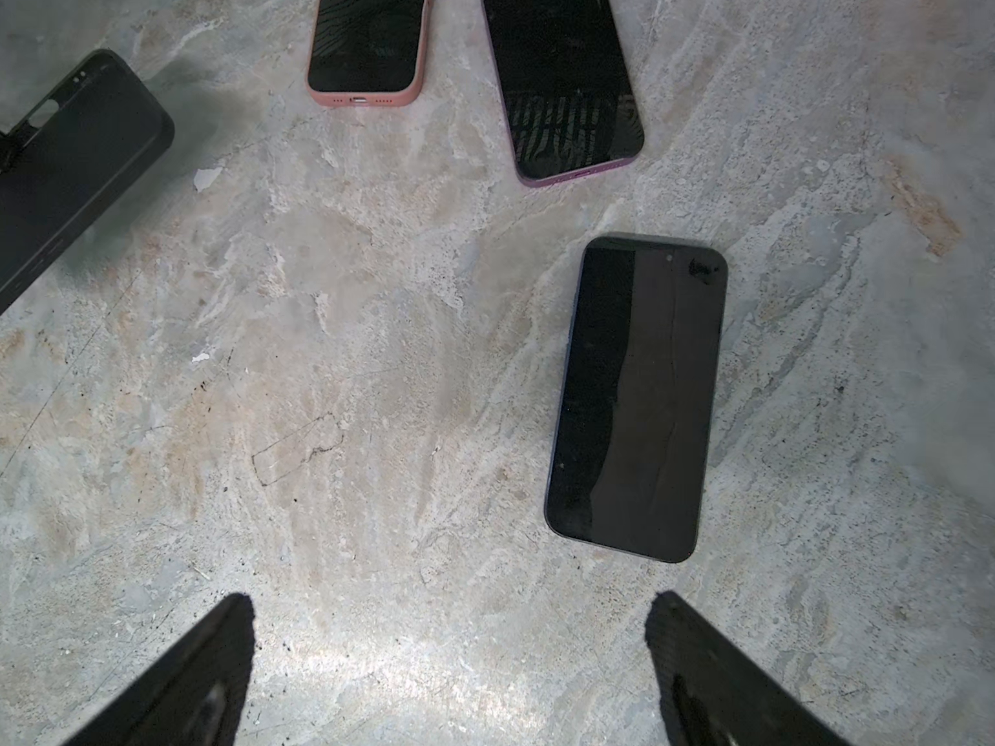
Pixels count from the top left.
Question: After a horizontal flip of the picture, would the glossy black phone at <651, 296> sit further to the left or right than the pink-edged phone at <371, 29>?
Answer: left

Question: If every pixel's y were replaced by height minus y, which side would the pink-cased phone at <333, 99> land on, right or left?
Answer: left

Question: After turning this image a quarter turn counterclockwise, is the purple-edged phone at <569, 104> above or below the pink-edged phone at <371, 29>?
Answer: above

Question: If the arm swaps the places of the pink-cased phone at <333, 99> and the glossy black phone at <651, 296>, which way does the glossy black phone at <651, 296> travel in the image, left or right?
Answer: left

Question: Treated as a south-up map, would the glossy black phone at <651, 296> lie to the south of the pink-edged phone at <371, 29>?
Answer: no

